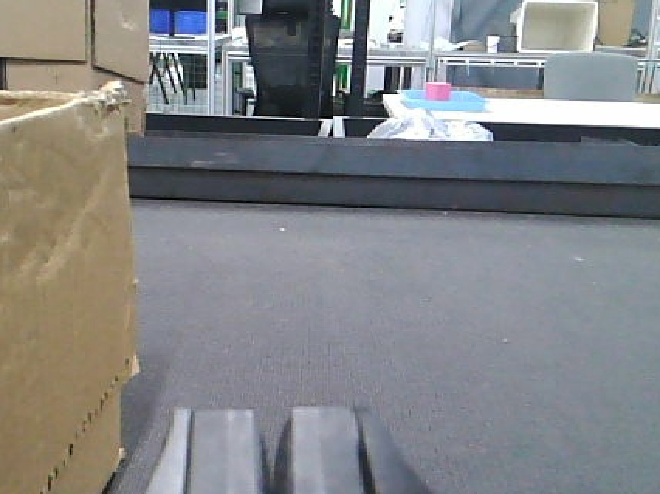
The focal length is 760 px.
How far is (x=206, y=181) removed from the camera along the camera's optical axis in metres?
0.979

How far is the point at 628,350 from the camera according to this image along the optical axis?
0.586 m

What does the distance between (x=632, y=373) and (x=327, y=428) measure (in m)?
0.496

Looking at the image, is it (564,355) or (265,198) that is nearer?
(564,355)

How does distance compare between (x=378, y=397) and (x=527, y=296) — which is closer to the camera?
(x=378, y=397)

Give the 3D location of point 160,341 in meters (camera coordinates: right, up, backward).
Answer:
(-0.126, -0.070, -0.560)

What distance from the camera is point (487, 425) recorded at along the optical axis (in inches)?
18.78

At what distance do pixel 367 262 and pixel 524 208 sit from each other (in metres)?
0.293

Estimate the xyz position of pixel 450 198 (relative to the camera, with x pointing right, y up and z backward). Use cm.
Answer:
(14.8, 6.0, -96.9)

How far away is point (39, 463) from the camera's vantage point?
0.925 feet

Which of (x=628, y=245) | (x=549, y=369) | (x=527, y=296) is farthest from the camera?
(x=628, y=245)

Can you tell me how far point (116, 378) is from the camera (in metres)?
0.459

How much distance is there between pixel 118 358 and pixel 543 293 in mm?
396

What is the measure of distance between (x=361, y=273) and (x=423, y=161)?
0.927 ft

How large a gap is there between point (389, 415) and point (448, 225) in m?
0.382

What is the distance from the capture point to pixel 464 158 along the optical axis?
0.968 m

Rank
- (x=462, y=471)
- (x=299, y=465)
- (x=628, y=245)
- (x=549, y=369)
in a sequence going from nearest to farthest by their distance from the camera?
(x=299, y=465)
(x=462, y=471)
(x=549, y=369)
(x=628, y=245)

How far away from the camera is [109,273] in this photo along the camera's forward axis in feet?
1.278

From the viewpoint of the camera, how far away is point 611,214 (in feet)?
3.180

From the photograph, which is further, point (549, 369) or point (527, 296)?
point (527, 296)

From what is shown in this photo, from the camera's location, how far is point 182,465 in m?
0.094

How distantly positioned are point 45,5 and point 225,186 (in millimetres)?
298

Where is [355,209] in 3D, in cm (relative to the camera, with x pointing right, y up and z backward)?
(3.1, 4.6, -95.0)
